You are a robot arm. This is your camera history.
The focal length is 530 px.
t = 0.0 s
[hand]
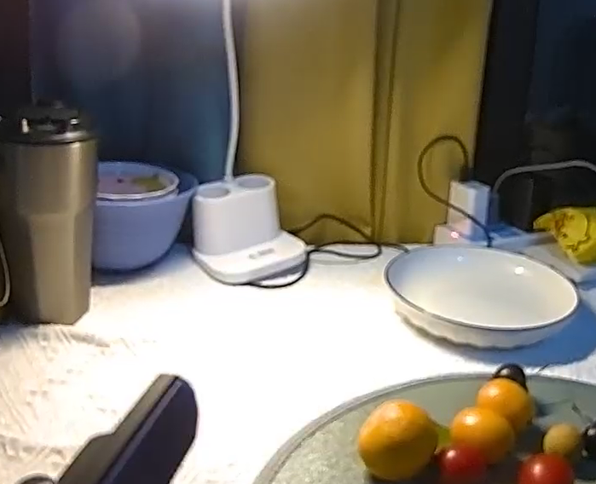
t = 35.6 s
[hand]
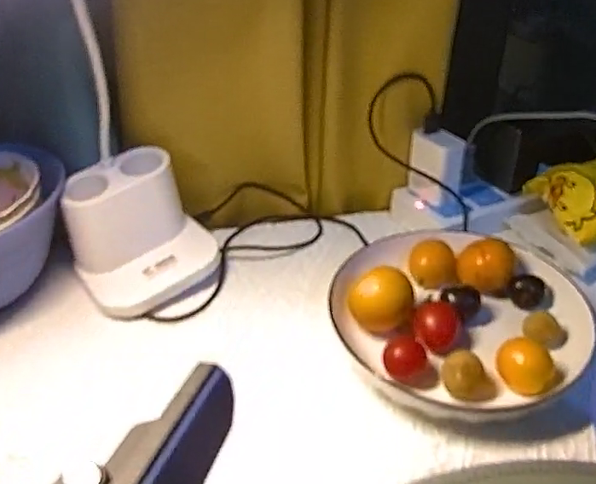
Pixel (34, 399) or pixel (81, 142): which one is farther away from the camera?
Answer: The farther one is pixel (81, 142).
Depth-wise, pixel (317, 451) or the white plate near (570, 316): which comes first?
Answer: The closer one is pixel (317, 451).
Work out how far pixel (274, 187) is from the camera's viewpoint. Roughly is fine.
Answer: Estimated at 46 cm.
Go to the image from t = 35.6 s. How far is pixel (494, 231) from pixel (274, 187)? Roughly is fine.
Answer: Close to 20 cm.
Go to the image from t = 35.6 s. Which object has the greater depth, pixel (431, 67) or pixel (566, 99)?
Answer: Pixel (566, 99) is deeper.
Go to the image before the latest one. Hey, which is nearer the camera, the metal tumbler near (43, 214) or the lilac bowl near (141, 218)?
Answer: I'd say the metal tumbler.
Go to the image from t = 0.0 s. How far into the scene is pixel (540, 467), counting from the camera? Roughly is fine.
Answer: Somewhere near 23 cm.
